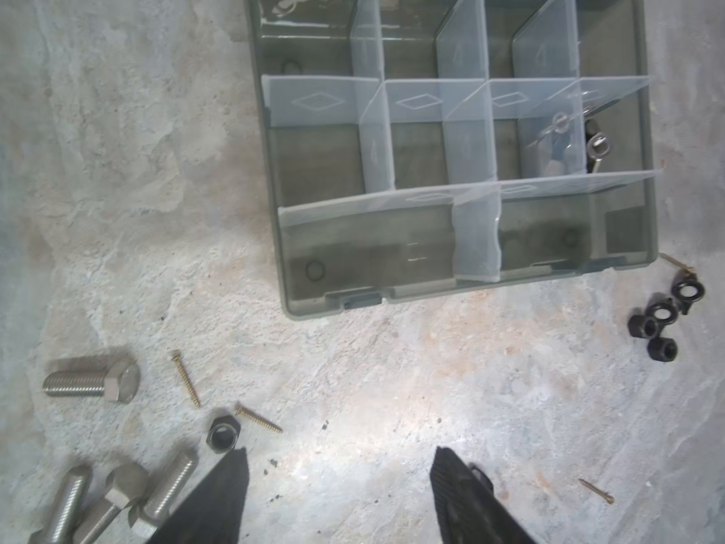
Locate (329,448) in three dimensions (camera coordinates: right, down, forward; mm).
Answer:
(-27, 133, 237)

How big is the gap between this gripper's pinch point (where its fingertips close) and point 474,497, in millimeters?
41

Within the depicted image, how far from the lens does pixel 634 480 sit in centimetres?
31.9

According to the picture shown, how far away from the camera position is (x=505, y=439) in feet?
0.920

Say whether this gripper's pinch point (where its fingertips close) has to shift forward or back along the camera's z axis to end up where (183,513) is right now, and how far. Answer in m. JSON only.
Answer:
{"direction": "back", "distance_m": 0.030}

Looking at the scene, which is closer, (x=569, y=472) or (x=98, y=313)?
(x=98, y=313)

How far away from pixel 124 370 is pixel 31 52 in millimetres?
204

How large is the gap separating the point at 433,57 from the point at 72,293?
0.319 metres

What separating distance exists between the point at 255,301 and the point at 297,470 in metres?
0.129

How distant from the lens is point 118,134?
0.666 ft

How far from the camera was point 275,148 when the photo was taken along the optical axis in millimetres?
229

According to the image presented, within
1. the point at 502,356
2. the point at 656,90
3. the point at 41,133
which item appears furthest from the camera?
the point at 656,90

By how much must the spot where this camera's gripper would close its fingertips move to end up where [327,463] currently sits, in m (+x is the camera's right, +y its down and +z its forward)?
(-0.021, 0.089, 0.145)

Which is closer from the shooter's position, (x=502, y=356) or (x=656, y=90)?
(x=502, y=356)

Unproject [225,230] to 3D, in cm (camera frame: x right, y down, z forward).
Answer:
(-10.2, -2.8, 22.0)

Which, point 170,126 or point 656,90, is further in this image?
point 656,90

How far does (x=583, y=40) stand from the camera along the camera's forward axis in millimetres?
299

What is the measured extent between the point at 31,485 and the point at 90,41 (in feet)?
0.930

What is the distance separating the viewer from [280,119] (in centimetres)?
22.1

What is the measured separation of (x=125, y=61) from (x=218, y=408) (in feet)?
0.780

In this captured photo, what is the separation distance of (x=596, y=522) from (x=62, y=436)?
0.470 meters

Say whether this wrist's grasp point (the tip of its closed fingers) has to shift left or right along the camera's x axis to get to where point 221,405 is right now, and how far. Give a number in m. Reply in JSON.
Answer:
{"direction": "left", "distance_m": 0.098}

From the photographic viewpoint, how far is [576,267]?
24.5 cm

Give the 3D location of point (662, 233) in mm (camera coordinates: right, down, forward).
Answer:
(300, -35, 333)

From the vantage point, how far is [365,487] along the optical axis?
0.800ft

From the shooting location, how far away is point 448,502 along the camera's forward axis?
7.9 centimetres

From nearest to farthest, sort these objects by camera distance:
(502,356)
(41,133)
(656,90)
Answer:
(41,133)
(502,356)
(656,90)
